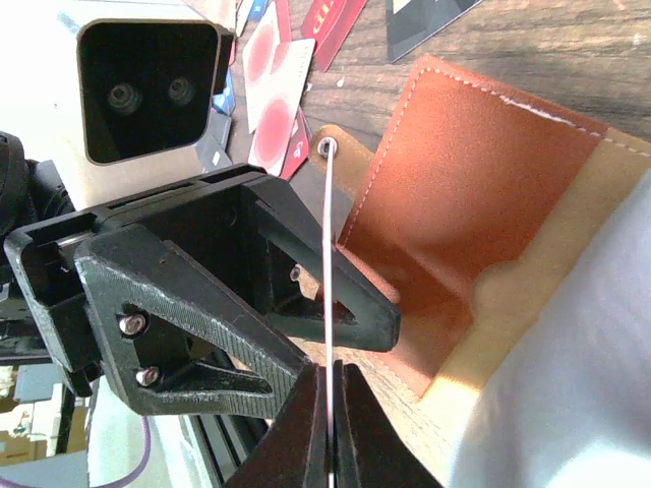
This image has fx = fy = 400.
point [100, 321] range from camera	12.2 cm.
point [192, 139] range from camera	14.2 cm.
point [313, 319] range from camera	14.8 cm.
